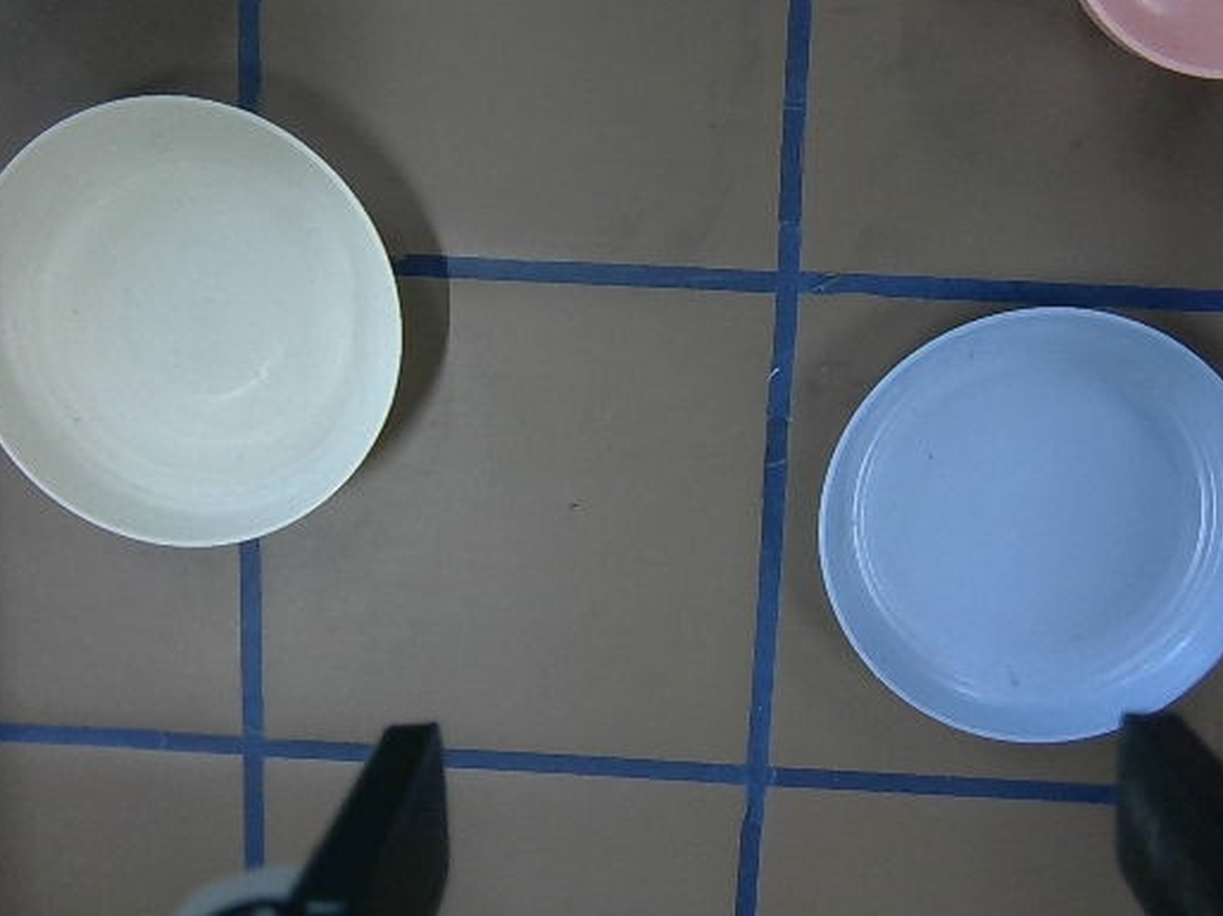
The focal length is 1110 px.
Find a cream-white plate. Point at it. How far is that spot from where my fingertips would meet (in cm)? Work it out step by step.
Where the fingertips would meet: pixel (774, 746), depth ≈ 16.0 cm
Cream-white plate: pixel (182, 320), depth ≈ 49.9 cm
Forward = object depth - fingertip depth = 49.9 - 16.0 = 33.9 cm
Right of the fingertips ≈ -24.2 cm
Down from the fingertips ≈ -7.1 cm
Distance = √(forward² + right² + down²) = √(33.9² + (-24.2)² + (-7.1)²) = 42.3 cm
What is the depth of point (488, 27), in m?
0.49
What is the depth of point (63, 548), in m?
0.53
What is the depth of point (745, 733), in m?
0.53
